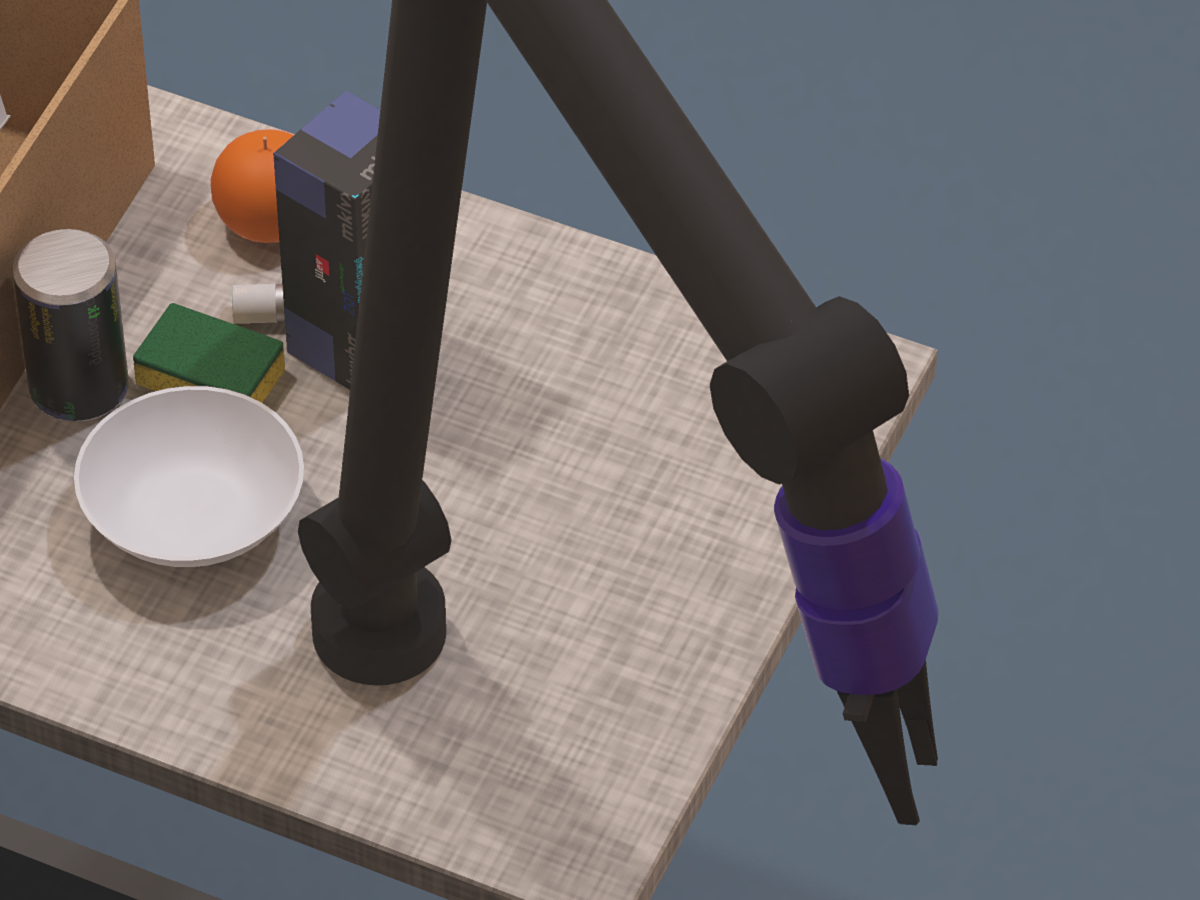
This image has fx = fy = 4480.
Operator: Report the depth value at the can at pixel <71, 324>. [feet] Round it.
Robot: 9 feet
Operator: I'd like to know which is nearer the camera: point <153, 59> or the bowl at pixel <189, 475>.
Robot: The bowl at pixel <189, 475>
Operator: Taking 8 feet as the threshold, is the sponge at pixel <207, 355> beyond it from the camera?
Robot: Yes
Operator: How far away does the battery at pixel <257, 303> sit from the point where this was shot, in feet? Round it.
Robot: 10 feet
